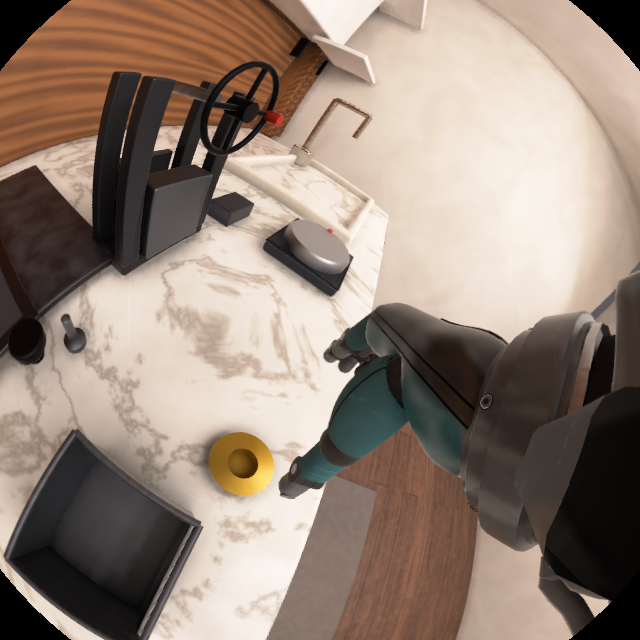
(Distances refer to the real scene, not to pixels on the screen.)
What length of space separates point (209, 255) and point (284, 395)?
25.7cm

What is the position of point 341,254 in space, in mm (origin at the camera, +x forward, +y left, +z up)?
(496, -45, 137)

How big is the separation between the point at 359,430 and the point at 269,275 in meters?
0.370

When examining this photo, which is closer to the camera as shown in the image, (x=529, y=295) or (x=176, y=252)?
(x=176, y=252)

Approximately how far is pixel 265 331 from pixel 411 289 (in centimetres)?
165.7

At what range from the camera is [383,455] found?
1372mm

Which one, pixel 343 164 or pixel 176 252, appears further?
pixel 343 164

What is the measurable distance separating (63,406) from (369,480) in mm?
1482

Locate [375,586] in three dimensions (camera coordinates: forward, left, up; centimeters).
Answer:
(74.2, -30.8, -147.7)

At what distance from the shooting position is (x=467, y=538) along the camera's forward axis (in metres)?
1.173

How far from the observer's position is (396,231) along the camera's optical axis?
1.558 metres

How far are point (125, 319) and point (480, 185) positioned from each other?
1.803 meters

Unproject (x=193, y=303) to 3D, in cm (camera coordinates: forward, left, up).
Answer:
(30.3, 17.3, 2.3)

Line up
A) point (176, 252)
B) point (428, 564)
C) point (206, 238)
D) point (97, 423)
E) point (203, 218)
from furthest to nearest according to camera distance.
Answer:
1. point (428, 564)
2. point (206, 238)
3. point (203, 218)
4. point (176, 252)
5. point (97, 423)

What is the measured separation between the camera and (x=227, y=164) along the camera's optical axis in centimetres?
59.0

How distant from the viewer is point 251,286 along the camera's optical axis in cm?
38.2

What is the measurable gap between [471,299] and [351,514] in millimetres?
1702

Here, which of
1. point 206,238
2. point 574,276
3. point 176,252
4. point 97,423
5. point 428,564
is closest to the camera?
point 97,423

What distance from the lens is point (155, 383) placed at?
0.710 feet

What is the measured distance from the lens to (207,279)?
340mm

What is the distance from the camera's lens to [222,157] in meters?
0.285

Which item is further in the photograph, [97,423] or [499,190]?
[499,190]

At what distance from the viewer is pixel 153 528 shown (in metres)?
0.125
